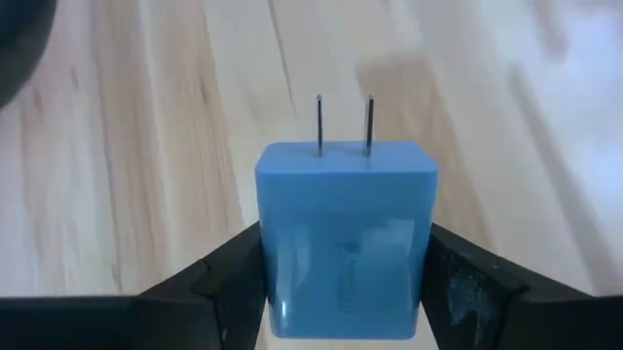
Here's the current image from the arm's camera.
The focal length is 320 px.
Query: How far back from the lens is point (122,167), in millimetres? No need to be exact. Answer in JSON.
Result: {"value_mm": 194}
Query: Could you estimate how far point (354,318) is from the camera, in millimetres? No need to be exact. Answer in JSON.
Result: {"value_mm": 88}
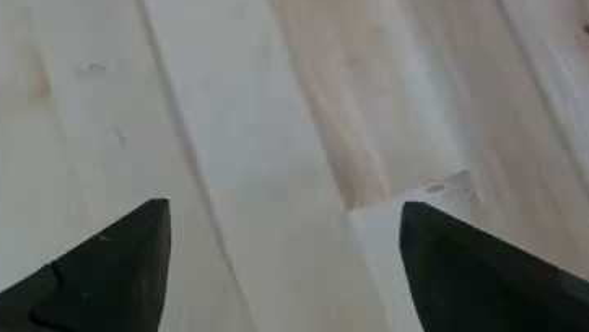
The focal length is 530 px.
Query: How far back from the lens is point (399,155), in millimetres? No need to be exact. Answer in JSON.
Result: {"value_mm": 188}
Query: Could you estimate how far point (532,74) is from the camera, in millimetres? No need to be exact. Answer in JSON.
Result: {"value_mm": 192}
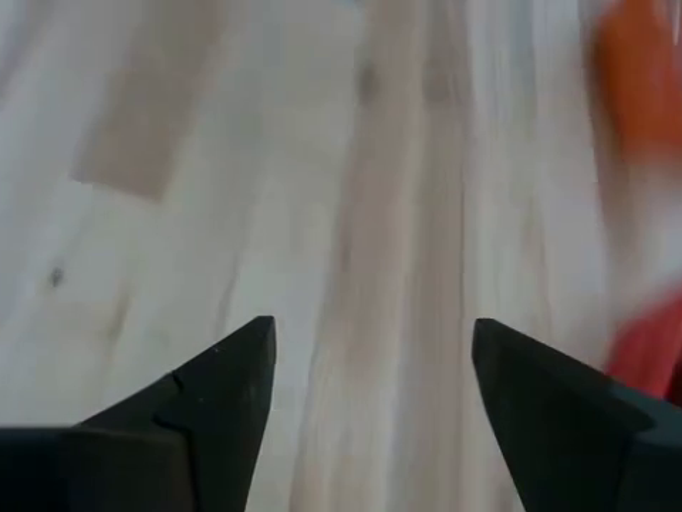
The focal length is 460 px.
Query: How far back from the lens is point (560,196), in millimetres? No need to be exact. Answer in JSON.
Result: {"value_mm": 300}
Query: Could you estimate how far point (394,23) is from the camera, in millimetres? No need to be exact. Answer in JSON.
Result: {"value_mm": 321}
